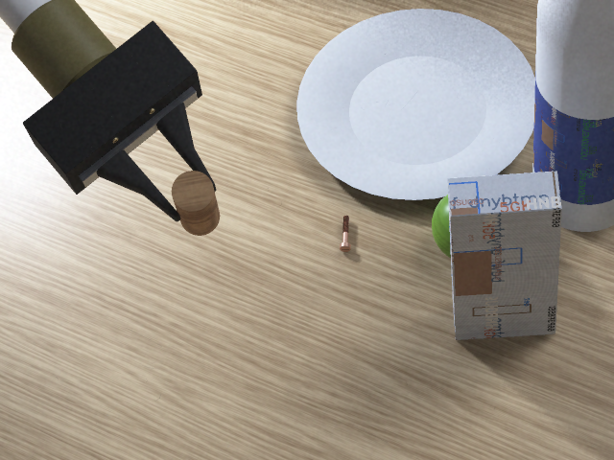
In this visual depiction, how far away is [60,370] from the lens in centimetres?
145.0

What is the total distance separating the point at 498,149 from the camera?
59.79 inches

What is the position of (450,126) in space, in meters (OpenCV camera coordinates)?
(0.126, -0.090, 1.547)

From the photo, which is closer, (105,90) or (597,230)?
(105,90)

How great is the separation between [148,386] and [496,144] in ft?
1.203

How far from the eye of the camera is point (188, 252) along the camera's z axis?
150.3 centimetres

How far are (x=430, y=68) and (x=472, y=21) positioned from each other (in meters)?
0.059

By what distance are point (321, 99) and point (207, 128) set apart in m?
0.106

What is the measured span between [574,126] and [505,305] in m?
0.151

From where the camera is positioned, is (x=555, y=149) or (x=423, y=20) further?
(x=423, y=20)

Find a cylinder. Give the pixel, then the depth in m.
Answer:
[196,202], 1.245 m

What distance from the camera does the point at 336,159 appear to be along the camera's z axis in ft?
5.009

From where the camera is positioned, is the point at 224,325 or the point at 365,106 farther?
the point at 365,106

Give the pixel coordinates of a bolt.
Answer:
(344,243)

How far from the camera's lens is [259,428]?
1403mm

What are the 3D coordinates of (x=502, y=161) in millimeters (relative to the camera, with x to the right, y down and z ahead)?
(167, -59, 1507)

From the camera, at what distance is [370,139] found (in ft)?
5.077

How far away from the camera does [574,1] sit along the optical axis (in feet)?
4.183

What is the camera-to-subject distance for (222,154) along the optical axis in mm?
1558
